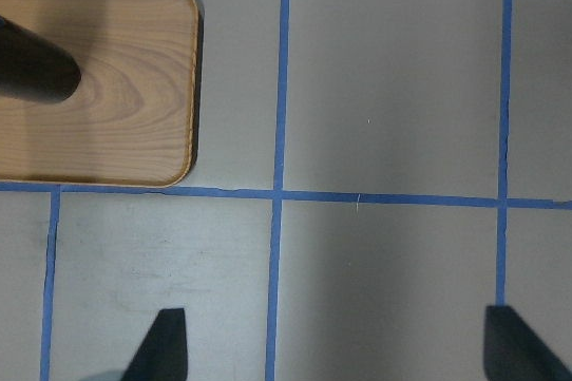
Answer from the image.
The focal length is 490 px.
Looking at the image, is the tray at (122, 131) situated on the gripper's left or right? left
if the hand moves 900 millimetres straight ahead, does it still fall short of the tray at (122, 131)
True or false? false
